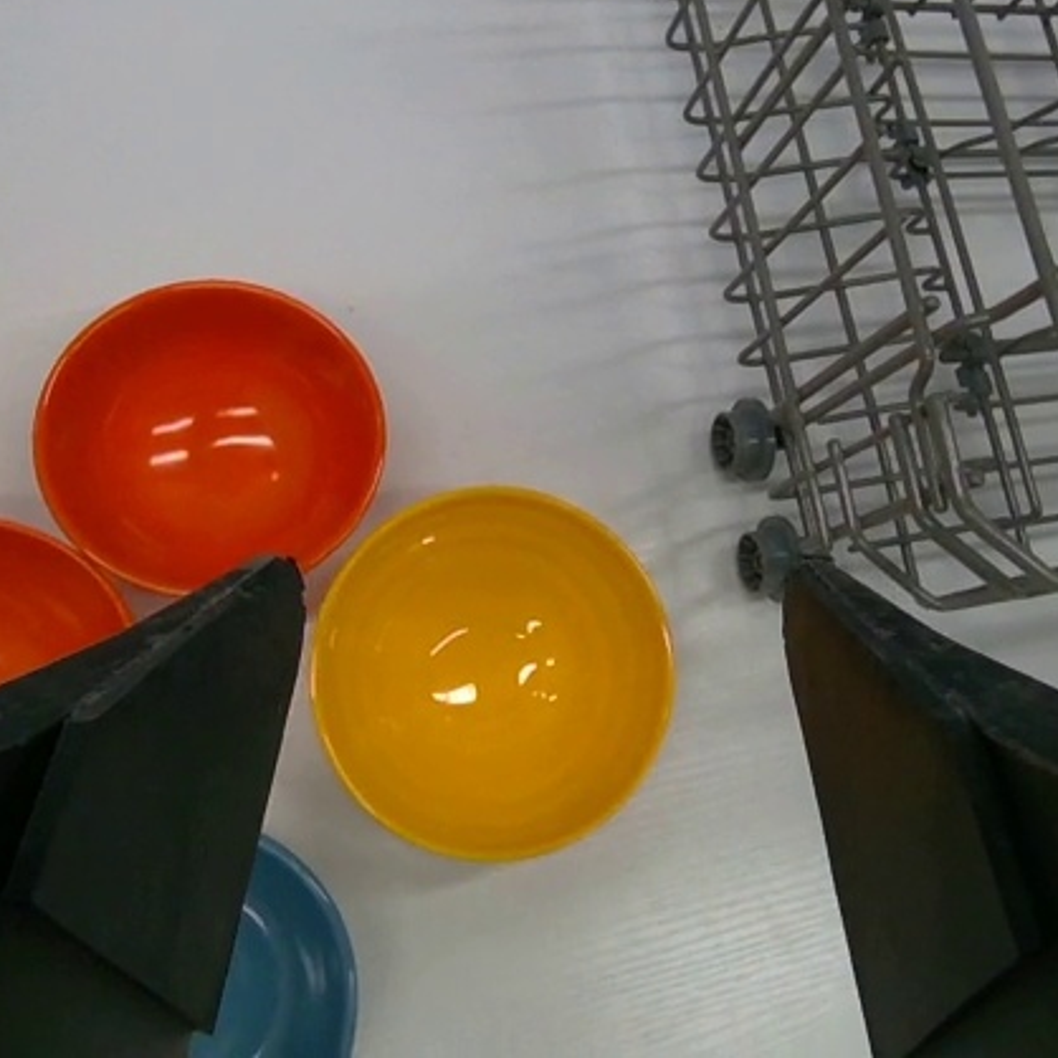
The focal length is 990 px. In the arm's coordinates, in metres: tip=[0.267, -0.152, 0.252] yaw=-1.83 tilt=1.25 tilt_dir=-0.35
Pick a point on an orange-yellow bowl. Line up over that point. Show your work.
Orange-yellow bowl: pixel (494, 669)
Spot straight below the gripper: (415, 712)
Offset right in the picture ~ 0.028 m
Offset up in the picture ~ 0.017 m
Picture right, in the arm's axes = (cos(yaw), sin(yaw)) = (cos(-1.83), sin(-1.83)) = (-0.256, -0.967)
Picture up, in the arm's axes = (-sin(yaw), cos(yaw)) = (0.967, -0.256)
Move = offset right * picture right + offset up * picture up = 0.028 * (-0.256, -0.967) + 0.017 * (0.967, -0.256) = (0.009, -0.031) m
Target = tip + move = (0.267, -0.152) + (0.009, -0.031) = (0.276, -0.183) m
Length of the move = sqrt(0.009**2 + (-0.031)**2) = 0.032 m
Already lined up (within 0.02 m)? 0.032 >= 0.02, so no
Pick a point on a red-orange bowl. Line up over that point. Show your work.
Red-orange bowl: pixel (211, 431)
Spot straight below the gripper: (415, 712)
Offset right in the picture ~ -0.078 m
Offset up in the picture ~ 0.095 m
Picture right, in the arm's axes = (cos(yaw), sin(yaw)) = (cos(-1.83), sin(-1.83)) = (-0.256, -0.967)
Picture up, in the arm's axes = (-sin(yaw), cos(yaw)) = (0.967, -0.256)
Move = offset right * picture right + offset up * picture up = -0.078 * (-0.256, -0.967) + 0.095 * (0.967, -0.256) = (0.112, 0.051) m
Target = tip + move = (0.267, -0.152) + (0.112, 0.051) = (0.379, -0.101) m
Length of the move = sqrt(0.112**2 + 0.051**2) = 0.123 m
Already lined up (within 0.02 m)? 0.123 >= 0.02, so no
